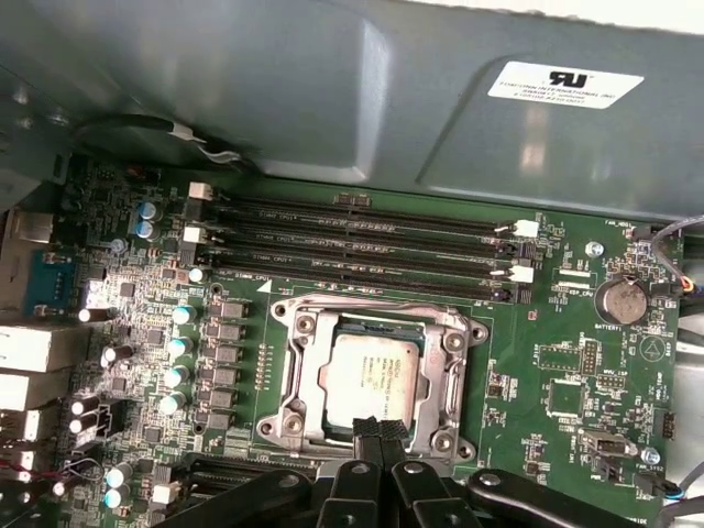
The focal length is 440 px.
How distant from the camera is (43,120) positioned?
0.514 ft

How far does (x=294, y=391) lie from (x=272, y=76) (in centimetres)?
13.7

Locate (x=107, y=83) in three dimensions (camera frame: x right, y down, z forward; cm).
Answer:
(-7.7, -5.9, 13.5)

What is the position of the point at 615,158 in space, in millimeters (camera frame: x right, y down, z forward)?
(86, -36, 141)

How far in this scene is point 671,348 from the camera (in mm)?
208

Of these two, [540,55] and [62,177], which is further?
[62,177]

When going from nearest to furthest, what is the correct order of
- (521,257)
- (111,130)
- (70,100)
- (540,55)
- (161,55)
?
(540,55) → (161,55) → (70,100) → (111,130) → (521,257)

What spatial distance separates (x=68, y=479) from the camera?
0.20 meters

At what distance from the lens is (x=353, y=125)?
149mm

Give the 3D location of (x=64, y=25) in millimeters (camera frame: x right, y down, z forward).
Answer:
(-70, -60, 105)

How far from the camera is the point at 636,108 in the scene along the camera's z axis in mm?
107

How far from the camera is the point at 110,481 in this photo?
197mm

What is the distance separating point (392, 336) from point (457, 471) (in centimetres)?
7.1

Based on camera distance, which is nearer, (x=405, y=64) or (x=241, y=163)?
(x=405, y=64)

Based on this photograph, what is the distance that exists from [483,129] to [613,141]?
0.04 meters

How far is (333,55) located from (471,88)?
0.114 ft

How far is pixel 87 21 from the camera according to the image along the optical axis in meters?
0.10

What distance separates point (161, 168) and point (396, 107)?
139 mm

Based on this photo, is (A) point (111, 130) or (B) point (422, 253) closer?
(A) point (111, 130)

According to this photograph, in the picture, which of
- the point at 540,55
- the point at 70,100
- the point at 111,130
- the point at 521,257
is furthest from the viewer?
the point at 521,257

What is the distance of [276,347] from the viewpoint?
20.7 centimetres

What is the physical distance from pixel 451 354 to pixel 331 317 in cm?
5.8

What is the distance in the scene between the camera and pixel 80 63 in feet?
0.41
